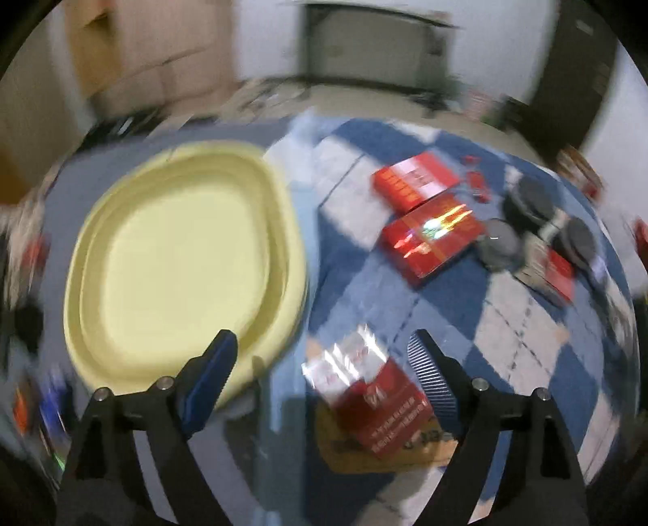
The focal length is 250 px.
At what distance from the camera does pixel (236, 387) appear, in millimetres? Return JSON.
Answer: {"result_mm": 142}
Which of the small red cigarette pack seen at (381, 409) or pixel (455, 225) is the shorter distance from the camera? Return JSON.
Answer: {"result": "small red cigarette pack seen at (381, 409)"}
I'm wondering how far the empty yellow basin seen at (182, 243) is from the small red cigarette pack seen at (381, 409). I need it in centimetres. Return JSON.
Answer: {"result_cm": 23.0}
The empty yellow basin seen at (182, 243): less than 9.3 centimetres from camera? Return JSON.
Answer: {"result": false}
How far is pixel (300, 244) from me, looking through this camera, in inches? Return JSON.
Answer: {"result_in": 7.3}
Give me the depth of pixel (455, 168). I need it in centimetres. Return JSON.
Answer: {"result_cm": 26.4}
